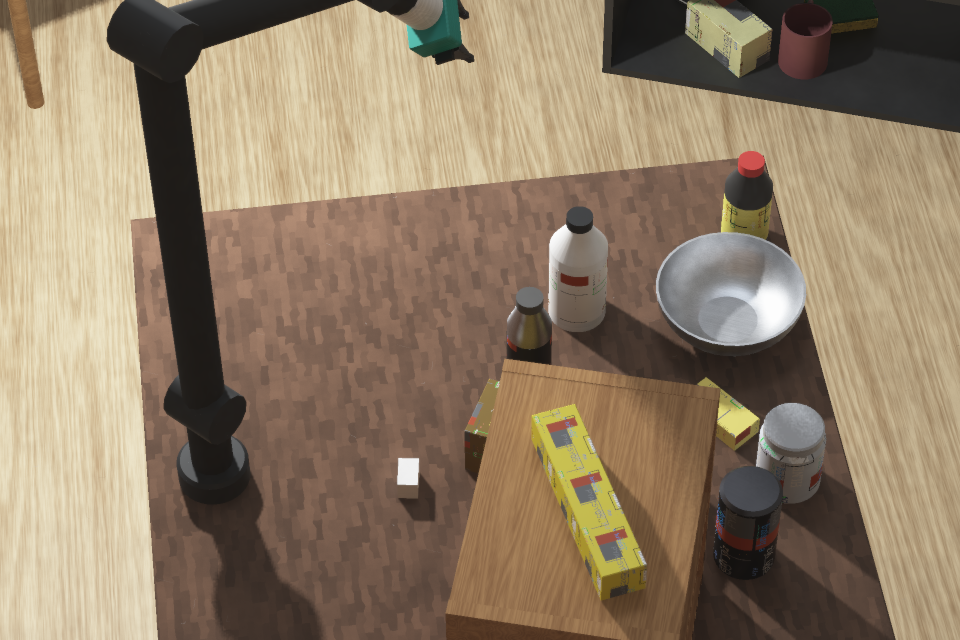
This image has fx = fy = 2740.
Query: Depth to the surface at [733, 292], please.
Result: about 3.17 meters
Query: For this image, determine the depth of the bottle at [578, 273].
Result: about 3.06 meters
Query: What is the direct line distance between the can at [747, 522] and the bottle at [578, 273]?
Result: about 0.39 meters
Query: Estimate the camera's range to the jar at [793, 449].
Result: about 2.91 meters
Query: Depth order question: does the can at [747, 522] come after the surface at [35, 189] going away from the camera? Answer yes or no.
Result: no
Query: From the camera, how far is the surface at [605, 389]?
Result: about 2.68 meters
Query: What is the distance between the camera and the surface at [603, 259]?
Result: about 3.06 meters
